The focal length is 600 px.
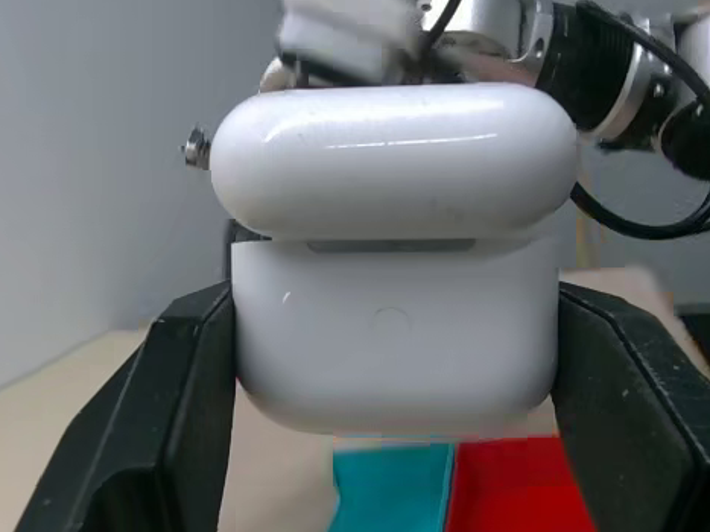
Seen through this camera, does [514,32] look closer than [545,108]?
No

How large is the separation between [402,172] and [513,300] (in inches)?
0.98

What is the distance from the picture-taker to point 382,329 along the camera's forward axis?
87 millimetres

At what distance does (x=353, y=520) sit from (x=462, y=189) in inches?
11.52

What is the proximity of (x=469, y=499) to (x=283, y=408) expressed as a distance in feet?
0.837

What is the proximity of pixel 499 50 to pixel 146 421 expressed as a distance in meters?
0.271

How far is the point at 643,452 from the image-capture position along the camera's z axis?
67mm

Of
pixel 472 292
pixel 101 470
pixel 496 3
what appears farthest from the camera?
pixel 496 3

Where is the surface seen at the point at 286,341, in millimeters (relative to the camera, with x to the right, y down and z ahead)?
(-10, 11, 88)

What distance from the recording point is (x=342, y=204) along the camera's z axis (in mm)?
77

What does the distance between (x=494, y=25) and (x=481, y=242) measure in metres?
0.230

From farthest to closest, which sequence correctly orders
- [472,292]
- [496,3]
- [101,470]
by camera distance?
[496,3] → [472,292] → [101,470]

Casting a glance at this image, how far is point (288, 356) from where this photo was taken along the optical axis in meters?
0.088

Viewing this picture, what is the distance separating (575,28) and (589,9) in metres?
0.012

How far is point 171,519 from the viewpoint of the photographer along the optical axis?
6.2 cm

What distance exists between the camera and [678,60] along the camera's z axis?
287 mm

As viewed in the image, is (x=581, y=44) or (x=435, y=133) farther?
(x=581, y=44)

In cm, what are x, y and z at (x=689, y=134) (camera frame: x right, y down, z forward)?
(17.0, -6.7, 30.8)

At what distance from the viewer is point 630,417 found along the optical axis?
0.070 m

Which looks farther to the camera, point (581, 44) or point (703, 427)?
point (581, 44)

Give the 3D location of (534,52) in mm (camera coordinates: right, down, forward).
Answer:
(88, -105, 297)

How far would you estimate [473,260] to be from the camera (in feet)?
0.281

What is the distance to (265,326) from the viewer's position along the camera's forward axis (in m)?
0.089
